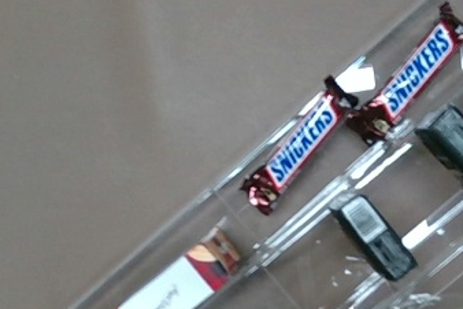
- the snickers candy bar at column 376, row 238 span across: 29 millimeters
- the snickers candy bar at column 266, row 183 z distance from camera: 495 millimeters
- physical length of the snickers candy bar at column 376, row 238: 71 millimeters
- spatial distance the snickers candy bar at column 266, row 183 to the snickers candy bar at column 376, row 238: 137 millimeters
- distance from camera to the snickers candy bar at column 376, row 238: 401 millimeters
